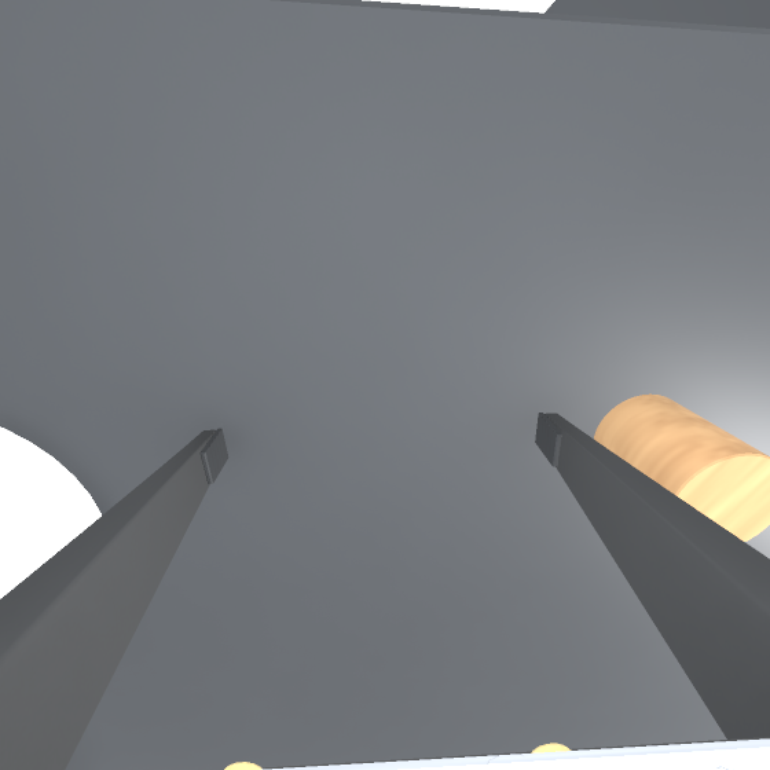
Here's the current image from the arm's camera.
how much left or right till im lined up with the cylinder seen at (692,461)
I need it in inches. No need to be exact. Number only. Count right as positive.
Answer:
+3
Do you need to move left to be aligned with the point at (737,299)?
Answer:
No
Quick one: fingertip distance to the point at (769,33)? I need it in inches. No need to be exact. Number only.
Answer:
6
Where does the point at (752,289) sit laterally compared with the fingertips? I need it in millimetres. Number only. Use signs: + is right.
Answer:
+122
